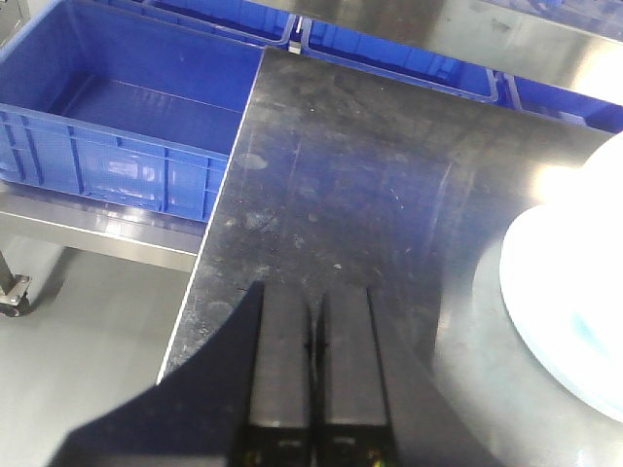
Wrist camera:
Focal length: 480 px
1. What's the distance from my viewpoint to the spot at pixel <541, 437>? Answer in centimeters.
29.3 centimeters.
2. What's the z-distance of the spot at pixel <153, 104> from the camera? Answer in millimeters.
992 millimeters.
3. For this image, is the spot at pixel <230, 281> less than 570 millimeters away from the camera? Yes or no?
Yes.
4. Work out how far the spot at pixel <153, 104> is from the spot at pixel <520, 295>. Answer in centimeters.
84.1 centimeters.
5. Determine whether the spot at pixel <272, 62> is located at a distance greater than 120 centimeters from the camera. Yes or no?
No.
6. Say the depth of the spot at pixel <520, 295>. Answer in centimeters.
34.2 centimeters.
